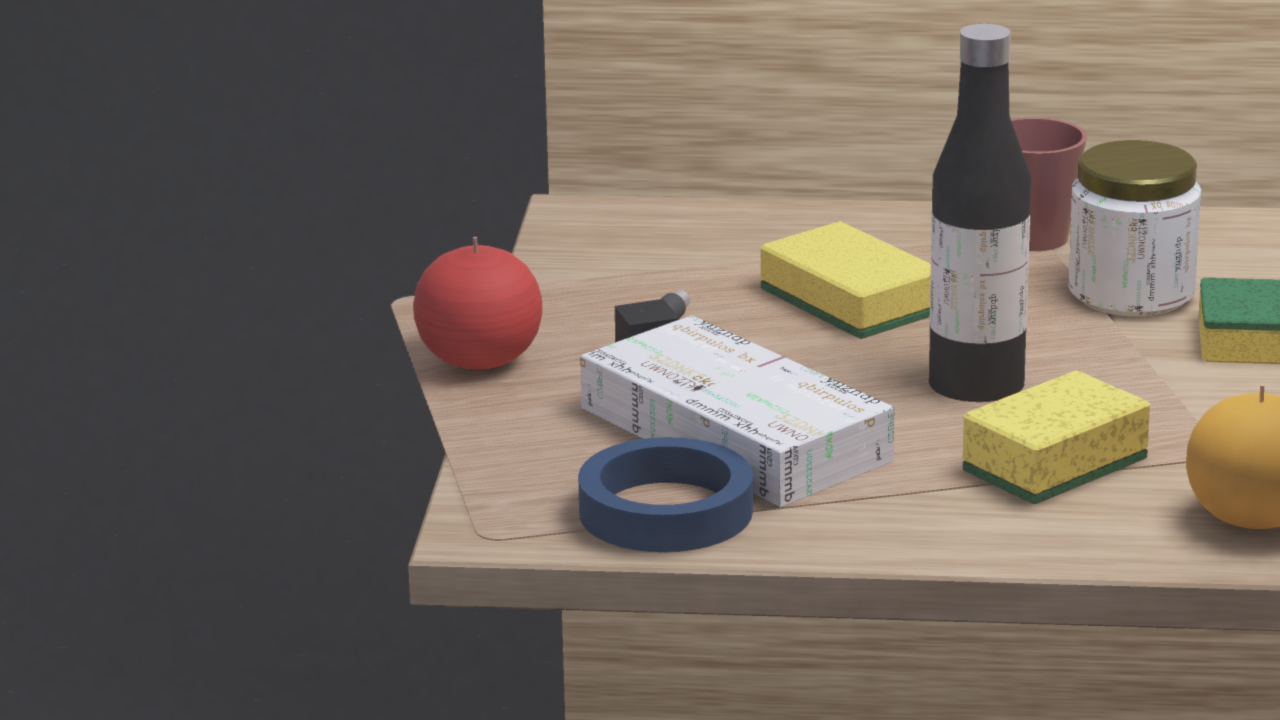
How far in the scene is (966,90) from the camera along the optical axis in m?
2.067

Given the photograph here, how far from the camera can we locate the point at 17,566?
3.653 metres

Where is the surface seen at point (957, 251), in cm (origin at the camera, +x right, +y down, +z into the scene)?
(19.3, -6.6, 209.3)

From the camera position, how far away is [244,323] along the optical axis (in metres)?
4.226

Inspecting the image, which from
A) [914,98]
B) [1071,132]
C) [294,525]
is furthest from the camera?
[294,525]

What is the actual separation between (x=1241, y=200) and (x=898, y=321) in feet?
1.574

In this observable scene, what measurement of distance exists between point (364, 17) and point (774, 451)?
3377 mm

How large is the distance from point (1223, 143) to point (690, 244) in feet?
1.524

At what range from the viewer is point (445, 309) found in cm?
214.7

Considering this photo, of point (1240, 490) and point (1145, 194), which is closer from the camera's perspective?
point (1240, 490)

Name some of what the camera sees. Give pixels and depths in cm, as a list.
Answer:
- bottle [980, 234]: 208.4 cm

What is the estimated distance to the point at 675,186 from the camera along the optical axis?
264.4 centimetres

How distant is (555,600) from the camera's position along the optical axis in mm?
1954

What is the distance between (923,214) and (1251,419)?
518 mm

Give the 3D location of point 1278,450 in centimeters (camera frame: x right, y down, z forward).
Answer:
(35.7, 5.1, 192.8)

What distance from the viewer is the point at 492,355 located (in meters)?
2.158

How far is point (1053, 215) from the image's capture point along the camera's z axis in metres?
2.336

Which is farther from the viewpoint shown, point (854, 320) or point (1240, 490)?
point (854, 320)
